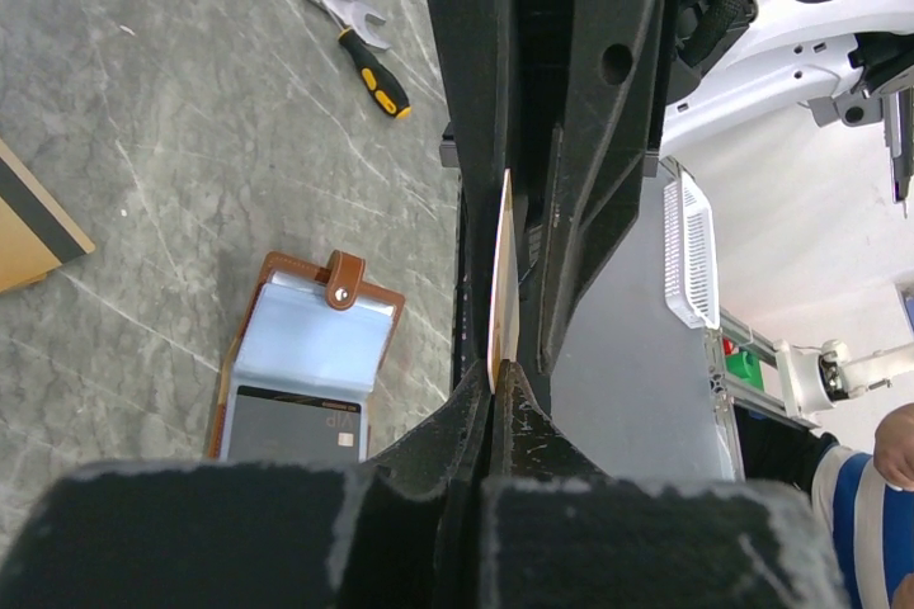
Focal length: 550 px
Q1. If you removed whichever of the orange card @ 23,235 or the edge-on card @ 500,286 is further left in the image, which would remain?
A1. The edge-on card.

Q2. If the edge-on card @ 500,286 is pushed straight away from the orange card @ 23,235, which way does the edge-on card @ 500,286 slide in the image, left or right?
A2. Right.

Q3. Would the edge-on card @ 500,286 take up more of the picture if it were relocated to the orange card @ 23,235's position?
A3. No.

